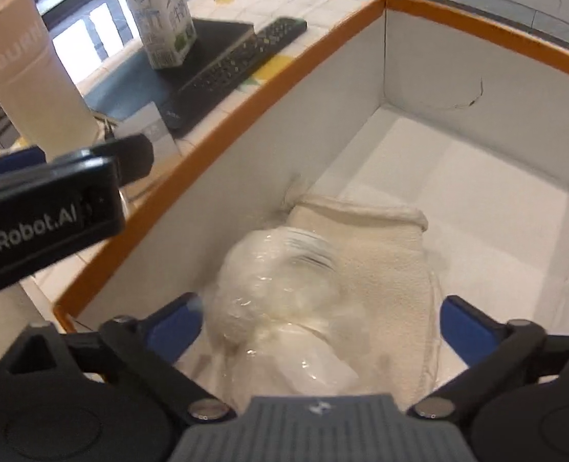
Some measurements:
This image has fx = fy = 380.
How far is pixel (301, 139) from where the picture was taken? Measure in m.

approx. 0.249 meters

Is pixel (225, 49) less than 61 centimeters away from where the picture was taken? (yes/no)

yes

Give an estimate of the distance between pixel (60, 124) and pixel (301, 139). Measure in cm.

approx. 26.6 centimeters

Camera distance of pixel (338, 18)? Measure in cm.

approx. 43.4 centimeters

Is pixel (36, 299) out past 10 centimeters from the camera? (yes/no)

yes

